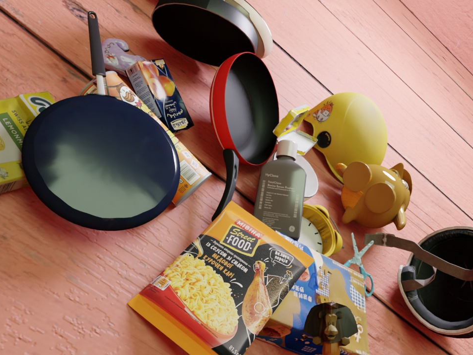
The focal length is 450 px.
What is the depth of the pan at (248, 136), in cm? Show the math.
Edges: (228, 57), (231, 199)
Physical size parallel to the image plane: about 25.4 cm
Size in the image = sqrt((231 - 228)^2 + (199 - 57)^2) = 142 px
Depth = focal length * physical size / size in the image = 450 * 25.4 / 142 = 80.5 cm
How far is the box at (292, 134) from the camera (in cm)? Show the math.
Edges: (309, 107), (277, 142)
Physical size parallel to the image plane: about 10.0 cm
Size in the image = sqrt((309 - 277)^2 + (142 - 107)^2) = 47 px
Depth = focal length * physical size / size in the image = 450 * 10.0 / 47 = 95.7 cm
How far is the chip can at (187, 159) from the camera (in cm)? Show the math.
Edges: (90, 80), (194, 191)
Physical size parallel to the image plane: about 23.3 cm
Size in the image = sqrt((194 - 90)^2 + (191 - 80)^2) = 152 px
Depth = focal length * physical size / size in the image = 450 * 23.3 / 152 = 69.0 cm
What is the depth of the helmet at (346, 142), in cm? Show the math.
Edges: (338, 93), (370, 164)
Physical size parallel to the image plane: about 18.9 cm
Size in the image = sqrt((370 - 338)^2 + (164 - 93)^2) = 78 px
Depth = focal length * physical size / size in the image = 450 * 18.9 / 78 = 109.0 cm
